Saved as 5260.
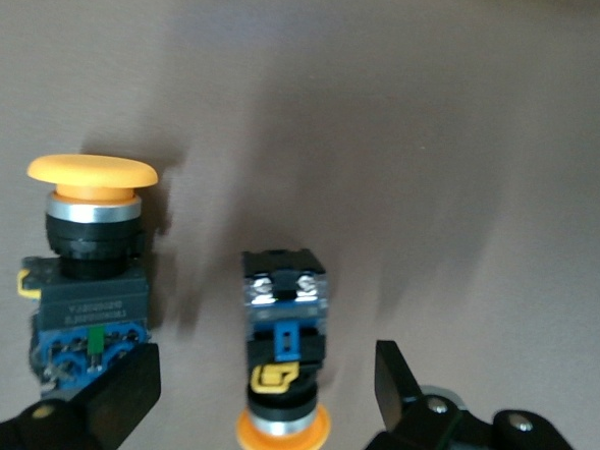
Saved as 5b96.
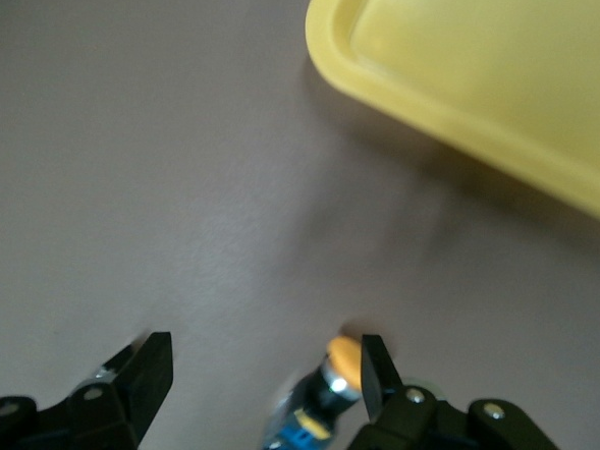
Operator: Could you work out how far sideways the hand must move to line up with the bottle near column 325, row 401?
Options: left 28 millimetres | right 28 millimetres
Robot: right 28 millimetres
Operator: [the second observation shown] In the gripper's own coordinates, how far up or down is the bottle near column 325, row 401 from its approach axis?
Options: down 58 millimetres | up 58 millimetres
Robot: down 58 millimetres
